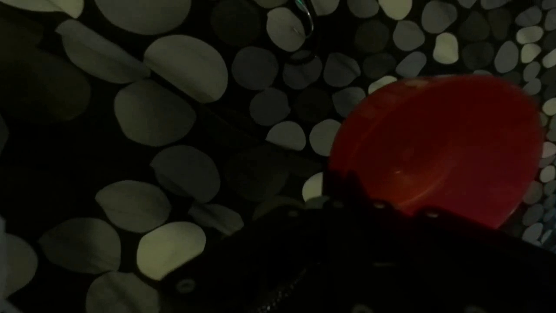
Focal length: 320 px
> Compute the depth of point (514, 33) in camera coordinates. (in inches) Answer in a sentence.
Point (514, 33) lies at roughly 16.5 in from the camera.
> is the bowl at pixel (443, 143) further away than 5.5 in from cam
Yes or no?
Yes.
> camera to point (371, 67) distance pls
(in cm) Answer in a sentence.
The depth of point (371, 67) is 39.7 cm.
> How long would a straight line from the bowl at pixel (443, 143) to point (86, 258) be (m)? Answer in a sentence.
The 3D distance between the bowl at pixel (443, 143) and point (86, 258) comes to 0.427 m.
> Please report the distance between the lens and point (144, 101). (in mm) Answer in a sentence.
Point (144, 101) sits 351 mm from the camera.
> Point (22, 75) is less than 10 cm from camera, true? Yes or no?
No.
